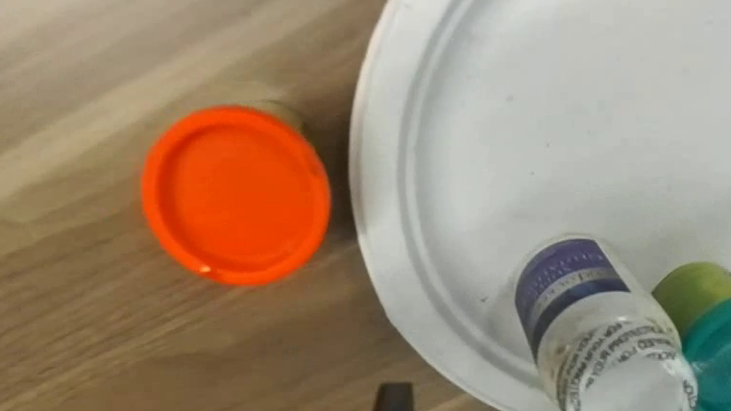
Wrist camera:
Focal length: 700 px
Query: From the camera's view, the space between the orange lid and the white bottle at <614, 368> lies on which side of the white bottle at <614, 368>, left or right?
Result: Left.
Query: After a 180-degree roll of the camera about its lens axis, is the orange lid pictured to the right or left of the white bottle at <614, 368>?
Result: Right.
